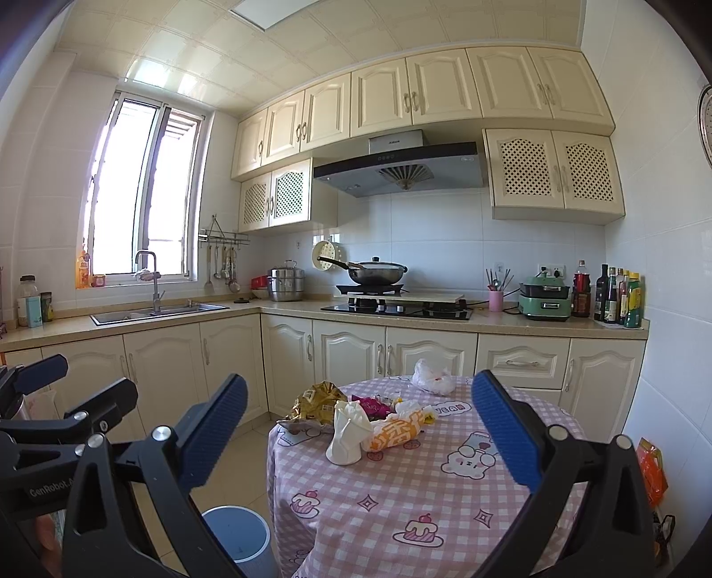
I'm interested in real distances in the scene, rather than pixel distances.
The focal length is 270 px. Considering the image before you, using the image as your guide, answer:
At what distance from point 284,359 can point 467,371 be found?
3.302 feet

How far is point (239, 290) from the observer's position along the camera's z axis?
203.6 cm

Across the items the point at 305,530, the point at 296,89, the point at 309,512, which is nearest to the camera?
the point at 309,512

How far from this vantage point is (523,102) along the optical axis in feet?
2.99

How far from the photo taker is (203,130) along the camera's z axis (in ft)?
5.41

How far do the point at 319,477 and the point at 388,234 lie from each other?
1.62 m

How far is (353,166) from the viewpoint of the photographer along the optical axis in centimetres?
130.8

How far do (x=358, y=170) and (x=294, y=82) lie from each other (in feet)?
3.19

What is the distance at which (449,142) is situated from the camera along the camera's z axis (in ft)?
4.36

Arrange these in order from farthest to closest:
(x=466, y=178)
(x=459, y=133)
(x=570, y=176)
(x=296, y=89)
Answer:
(x=296, y=89)
(x=466, y=178)
(x=459, y=133)
(x=570, y=176)

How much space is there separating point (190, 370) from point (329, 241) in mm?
1309

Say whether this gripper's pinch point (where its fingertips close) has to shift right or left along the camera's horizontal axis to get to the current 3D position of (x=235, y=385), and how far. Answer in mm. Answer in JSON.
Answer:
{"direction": "left", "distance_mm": 52}

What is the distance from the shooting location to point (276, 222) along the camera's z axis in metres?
1.83

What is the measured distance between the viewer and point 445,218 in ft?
5.22

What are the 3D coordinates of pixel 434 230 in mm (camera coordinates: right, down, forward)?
(468, -417, 1631)

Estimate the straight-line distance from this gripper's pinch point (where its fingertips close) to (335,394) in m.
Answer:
0.41

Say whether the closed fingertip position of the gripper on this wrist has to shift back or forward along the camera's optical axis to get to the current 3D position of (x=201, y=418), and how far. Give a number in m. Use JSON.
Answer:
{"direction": "back", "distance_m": 0.051}

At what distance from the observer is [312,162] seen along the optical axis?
5.381 ft

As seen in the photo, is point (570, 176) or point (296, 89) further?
point (296, 89)

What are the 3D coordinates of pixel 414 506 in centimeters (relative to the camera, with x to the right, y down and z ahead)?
(6.8, 25.2, 25.6)

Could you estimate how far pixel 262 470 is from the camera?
1136mm

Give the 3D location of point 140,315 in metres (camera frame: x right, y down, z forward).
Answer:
(-1.172, 0.094, 1.130)

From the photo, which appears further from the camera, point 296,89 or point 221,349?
point 296,89

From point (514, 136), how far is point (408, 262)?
1017mm

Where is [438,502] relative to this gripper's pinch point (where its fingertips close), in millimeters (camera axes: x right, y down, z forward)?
(97, 216, 128)

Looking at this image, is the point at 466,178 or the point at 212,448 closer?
the point at 212,448

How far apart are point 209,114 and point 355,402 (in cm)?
240.9
